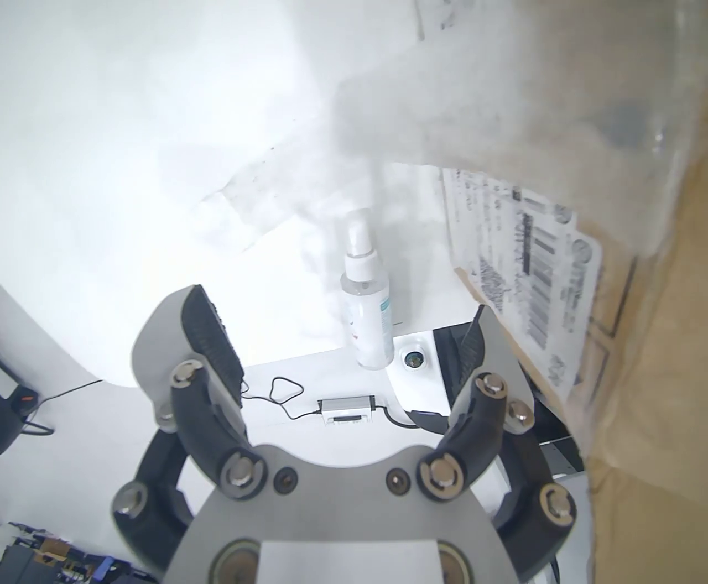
Query: Estimate depth: pixel (80, 440). Report lengths in cm. A rough figure will do. Tell me briefly.
Result: In camera coordinates, pixel (80, 440) has a depth of 150 centimeters.
Query: How far is the small spray bottle @ (366, 310) from where the picture was taken, in cm? A rough figure will do. Tell me briefly.
Result: From where the picture was taken, the small spray bottle @ (366, 310) is about 21 centimeters away.
Query: When you look at this picture and think about how far things are from the camera, which would you say is nearer, pixel (371, 40) or pixel (74, 435)? Tell me briefly.
Result: Of pixel (371, 40) and pixel (74, 435), the one in front from the camera's view is pixel (371, 40).
Query: Estimate depth: pixel (350, 444). Report lengths in cm. A rough figure will do. Tell me briefly.
Result: The camera sees pixel (350, 444) at a depth of 140 centimeters.
Query: What's the depth to pixel (283, 119), in cm? A rough figure will do. Tell me briefly.
Result: From the lens, pixel (283, 119) is about 17 centimeters away.
Query: How far into the scene is pixel (216, 265), counting from the camera, in cm? A rough figure will do. Tell me briefly.
Result: Pixel (216, 265) lies at roughly 23 centimeters from the camera.
